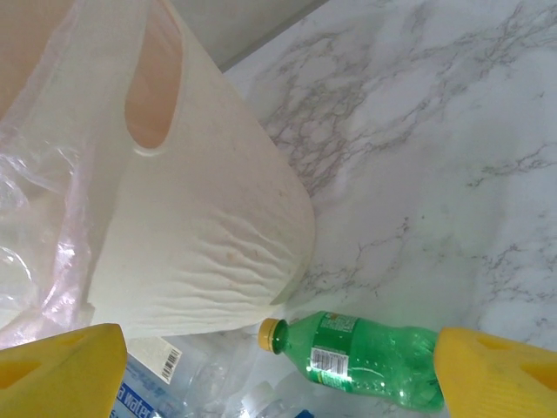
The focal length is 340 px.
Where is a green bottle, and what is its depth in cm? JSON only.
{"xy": [351, 354], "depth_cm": 26.7}
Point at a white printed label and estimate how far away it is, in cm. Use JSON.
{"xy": [157, 354], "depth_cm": 34.7}
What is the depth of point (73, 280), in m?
0.16
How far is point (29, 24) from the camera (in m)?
0.11
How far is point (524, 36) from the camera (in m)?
0.35
